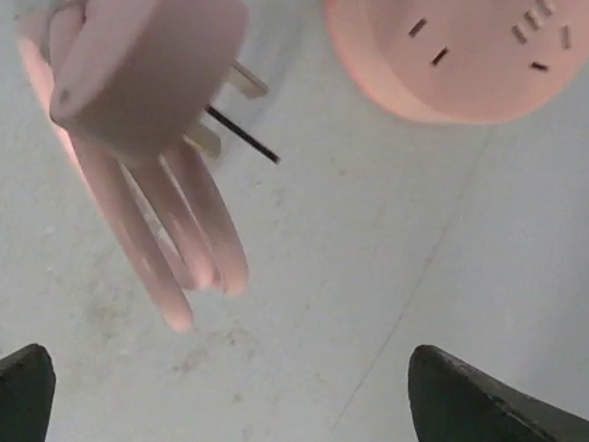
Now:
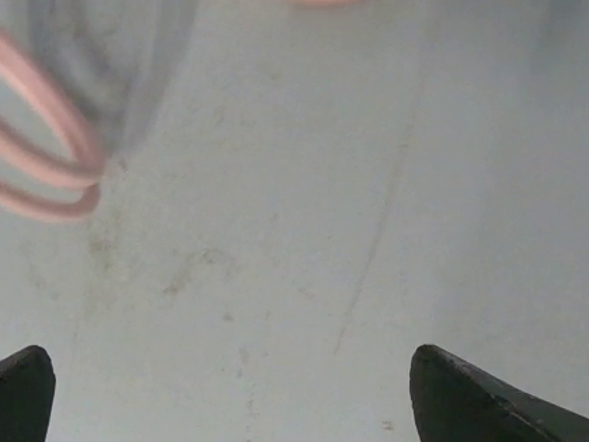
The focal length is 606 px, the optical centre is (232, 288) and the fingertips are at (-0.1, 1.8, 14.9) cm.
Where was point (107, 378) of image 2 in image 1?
out of view
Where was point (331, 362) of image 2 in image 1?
[327, 440]
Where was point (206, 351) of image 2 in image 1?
[208, 430]
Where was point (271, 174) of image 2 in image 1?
[315, 265]
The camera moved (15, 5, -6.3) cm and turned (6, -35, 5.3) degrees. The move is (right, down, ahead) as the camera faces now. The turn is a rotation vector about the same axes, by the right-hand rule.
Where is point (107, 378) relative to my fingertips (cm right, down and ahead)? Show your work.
Same point in image 1: out of view, so can't triangulate
Estimated depth: about 28.3 cm
Right of the camera = (x - centre x) * depth / focal length = (107 - 232) * 28.3 / 606 = -5.8 cm
Down from the camera = (y - centre y) * depth / focal length = (378 - 288) * 28.3 / 606 = 4.2 cm
Offset = (right, down, depth) - fingertips = (-5.8, 4.2, 28.3) - (-0.1, 1.8, 14.9) = (-5.7, 2.4, 13.4) cm
Would the fingertips close on that exact spot? no
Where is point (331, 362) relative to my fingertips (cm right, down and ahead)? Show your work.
Same point in image 1: (327, 440)
Lens distortion: small
Without the rotation = (327, 440) rotated by (-6, 35, -5.3) degrees = (859, 551)
Shift in x = 859 - 331 = 528 px
Pixels from centre = 859 - 232 = 627 px
Depth = (focal length * move right - pixels from centre * move ahead) / shift = (606 * 15 - 627 * (-6.3)) / 528 = (9090 - (-3950.1)) / 528 = 13040.1 / 528 = 24.7 cm
Right of the camera = (x - centre x) * depth / focal length = (331 - 232) * 24.7 / 606 = 4.0 cm
Down from the camera = (y - centre y) * depth / focal length = (362 - 288) * 24.7 / 606 = 3.0 cm
Offset = (right, down, depth) - fingertips = (4.0, 3.0, 24.7) - (-0.1, 1.8, 14.9) = (4.1, 1.2, 9.8) cm
Would the fingertips close on that exact spot? no
